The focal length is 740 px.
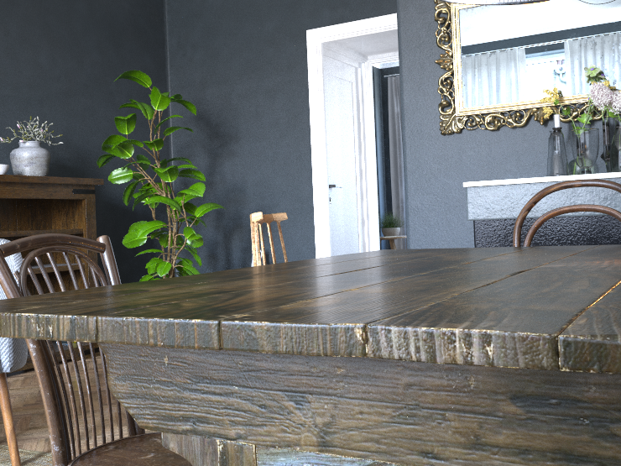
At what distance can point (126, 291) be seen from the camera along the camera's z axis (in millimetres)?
1134

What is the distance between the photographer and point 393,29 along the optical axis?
209 inches

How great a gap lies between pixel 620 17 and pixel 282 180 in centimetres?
285

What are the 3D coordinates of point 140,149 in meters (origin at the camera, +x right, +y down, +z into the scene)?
(-1.37, -0.67, 5.93)

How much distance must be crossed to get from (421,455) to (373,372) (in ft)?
0.34

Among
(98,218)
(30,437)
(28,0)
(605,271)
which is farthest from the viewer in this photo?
(98,218)

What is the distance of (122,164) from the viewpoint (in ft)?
18.8

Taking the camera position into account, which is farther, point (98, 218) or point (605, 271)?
point (98, 218)

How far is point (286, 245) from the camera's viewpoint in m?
5.78

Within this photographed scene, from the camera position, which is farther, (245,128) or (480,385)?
(245,128)

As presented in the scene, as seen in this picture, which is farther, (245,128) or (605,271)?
(245,128)

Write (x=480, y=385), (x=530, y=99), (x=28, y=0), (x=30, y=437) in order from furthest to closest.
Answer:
(x=28, y=0) > (x=530, y=99) > (x=30, y=437) > (x=480, y=385)

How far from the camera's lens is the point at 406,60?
4082 mm

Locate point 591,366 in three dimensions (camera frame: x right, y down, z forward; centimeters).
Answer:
(21, 10, 58)

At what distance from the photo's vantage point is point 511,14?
380 cm

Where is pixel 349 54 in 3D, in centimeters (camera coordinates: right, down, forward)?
(32, -146, 610)

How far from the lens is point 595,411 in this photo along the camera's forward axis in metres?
0.75

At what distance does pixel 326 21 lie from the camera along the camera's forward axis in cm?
556

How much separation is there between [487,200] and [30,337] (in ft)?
8.80

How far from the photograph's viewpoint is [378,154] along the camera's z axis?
33.8ft

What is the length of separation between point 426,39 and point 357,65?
7.67 feet

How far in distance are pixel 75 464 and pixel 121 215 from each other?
4.53 metres

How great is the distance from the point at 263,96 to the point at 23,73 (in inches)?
71.4
